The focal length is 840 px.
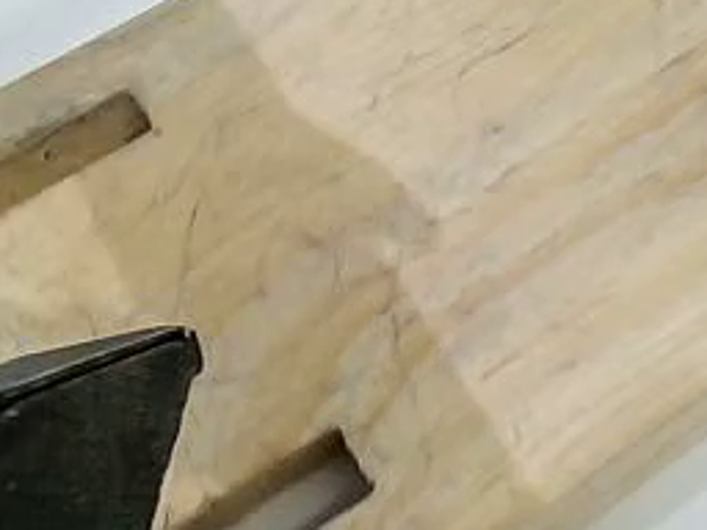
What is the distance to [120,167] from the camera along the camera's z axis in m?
0.179

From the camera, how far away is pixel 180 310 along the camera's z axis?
160 mm

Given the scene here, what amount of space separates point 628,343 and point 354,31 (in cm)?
8.9

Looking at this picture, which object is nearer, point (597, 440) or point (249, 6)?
point (597, 440)

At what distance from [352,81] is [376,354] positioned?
60 mm

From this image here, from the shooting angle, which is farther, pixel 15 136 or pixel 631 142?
pixel 15 136

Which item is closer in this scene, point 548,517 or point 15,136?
point 548,517

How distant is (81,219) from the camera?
176 millimetres

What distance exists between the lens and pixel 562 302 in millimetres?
139

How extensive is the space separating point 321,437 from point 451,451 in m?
0.022

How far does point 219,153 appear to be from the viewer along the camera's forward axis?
174 mm

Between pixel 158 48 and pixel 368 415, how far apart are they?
9.6 centimetres

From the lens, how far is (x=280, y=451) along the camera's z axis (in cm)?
14.1

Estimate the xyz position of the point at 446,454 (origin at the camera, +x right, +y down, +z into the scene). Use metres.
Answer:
(0.014, 0.030, 0.132)

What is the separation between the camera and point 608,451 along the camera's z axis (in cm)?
12.5

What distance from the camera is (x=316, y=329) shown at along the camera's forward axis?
0.150 metres

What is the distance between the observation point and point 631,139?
15.0cm

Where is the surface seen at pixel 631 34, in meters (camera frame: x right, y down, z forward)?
(0.055, -0.046, 0.161)

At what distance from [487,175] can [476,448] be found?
52mm

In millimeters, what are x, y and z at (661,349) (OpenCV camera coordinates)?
(50, 14, 130)

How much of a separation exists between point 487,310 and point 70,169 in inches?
3.75
